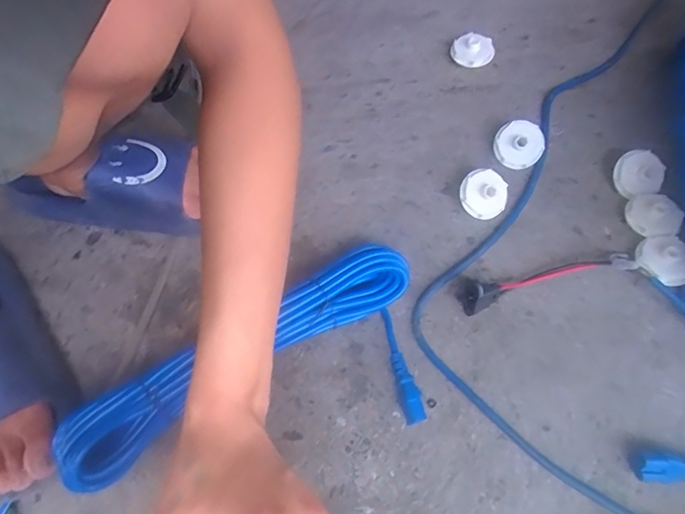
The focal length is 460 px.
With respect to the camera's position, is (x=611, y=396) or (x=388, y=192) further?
(x=388, y=192)

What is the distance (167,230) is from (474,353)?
351 millimetres

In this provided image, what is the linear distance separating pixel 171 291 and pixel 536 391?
38.7 cm

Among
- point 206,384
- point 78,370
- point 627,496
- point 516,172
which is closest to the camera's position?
point 206,384

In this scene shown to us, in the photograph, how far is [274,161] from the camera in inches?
12.06

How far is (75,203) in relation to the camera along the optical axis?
0.527 metres

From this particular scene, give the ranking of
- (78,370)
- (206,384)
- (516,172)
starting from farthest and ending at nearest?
1. (516,172)
2. (78,370)
3. (206,384)

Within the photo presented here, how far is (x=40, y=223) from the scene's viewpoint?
21.68 inches

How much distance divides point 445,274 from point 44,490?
432 millimetres

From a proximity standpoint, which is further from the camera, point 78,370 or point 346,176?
point 346,176

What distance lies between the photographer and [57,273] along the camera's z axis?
0.522m

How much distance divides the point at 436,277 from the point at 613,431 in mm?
213

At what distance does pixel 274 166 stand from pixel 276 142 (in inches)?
0.64

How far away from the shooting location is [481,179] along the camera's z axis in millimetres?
514

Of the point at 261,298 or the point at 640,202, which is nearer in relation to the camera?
the point at 261,298

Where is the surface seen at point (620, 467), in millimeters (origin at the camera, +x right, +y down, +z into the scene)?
(245, 185, 407)

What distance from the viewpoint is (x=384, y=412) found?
43.6cm

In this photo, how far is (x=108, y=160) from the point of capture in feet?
1.568

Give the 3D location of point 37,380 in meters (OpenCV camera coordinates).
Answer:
(-0.284, 0.116, 0.431)

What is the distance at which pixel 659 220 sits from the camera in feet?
1.597

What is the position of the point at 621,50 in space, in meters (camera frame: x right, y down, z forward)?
(0.348, -0.259, 0.578)

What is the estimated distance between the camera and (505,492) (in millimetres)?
408

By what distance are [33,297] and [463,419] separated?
0.472m
